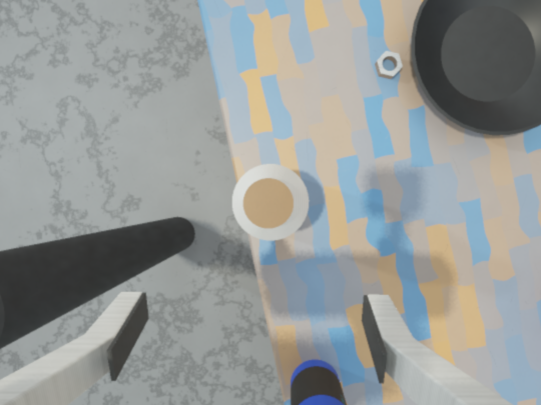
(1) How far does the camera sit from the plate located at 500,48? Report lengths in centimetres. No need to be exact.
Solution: 36 cm
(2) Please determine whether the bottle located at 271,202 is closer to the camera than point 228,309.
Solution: yes
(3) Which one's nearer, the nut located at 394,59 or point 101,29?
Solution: the nut located at 394,59
